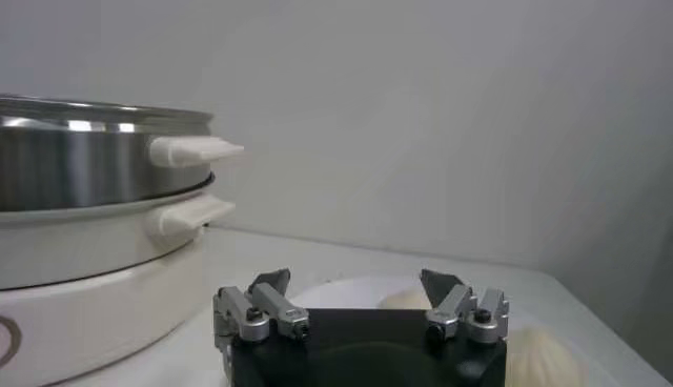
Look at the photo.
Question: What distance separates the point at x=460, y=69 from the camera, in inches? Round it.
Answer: 22 inches

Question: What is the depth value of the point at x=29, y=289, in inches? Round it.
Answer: 9 inches

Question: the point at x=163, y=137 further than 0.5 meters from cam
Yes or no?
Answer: no

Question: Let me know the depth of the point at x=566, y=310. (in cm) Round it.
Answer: 49 centimeters

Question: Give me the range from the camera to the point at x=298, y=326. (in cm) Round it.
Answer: 14 centimeters

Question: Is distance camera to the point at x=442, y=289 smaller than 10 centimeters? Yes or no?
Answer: no

